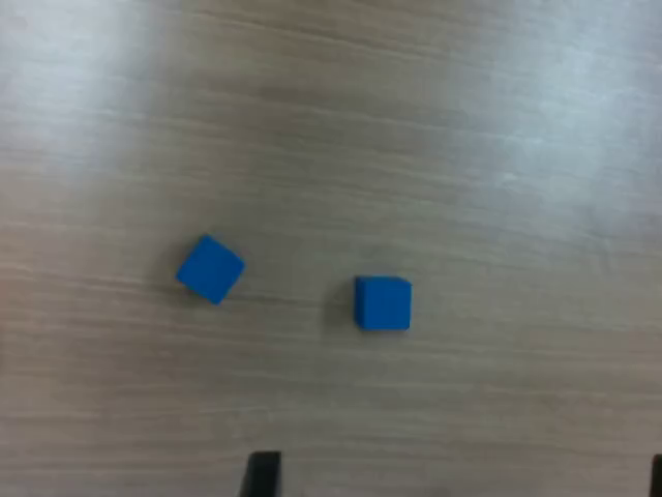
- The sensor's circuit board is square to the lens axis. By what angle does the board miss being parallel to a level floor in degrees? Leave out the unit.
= 12
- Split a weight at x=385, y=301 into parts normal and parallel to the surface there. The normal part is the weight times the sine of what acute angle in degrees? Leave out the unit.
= 86
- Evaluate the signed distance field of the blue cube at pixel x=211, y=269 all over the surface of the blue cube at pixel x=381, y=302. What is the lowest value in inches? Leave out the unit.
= 2.5
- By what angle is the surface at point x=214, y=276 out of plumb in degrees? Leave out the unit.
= 89
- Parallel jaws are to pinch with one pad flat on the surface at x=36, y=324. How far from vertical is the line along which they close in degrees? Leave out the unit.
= 0
